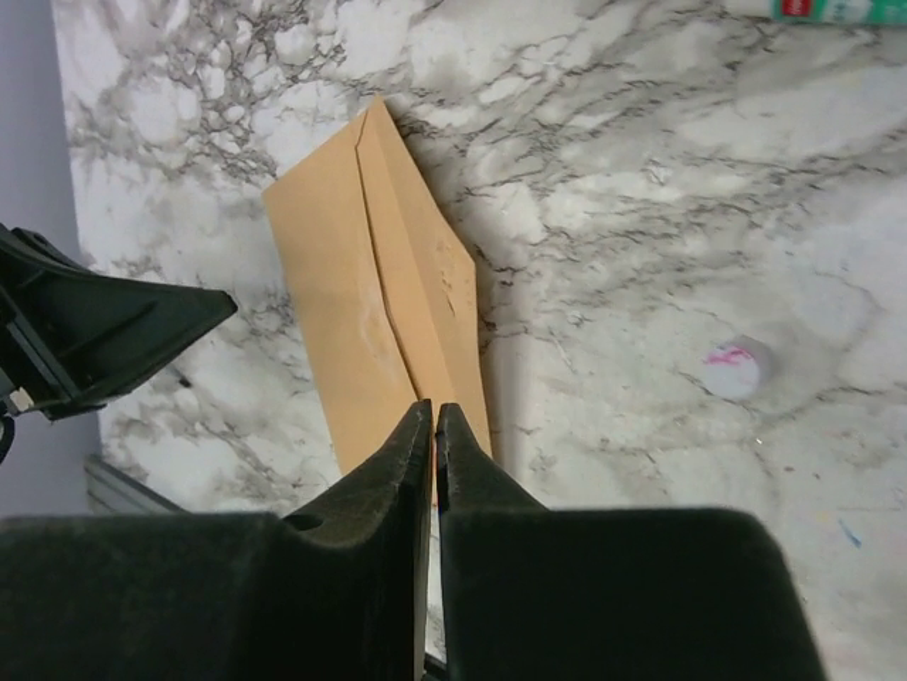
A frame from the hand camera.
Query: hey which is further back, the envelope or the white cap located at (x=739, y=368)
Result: The envelope
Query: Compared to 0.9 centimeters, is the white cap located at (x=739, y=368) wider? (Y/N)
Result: Y
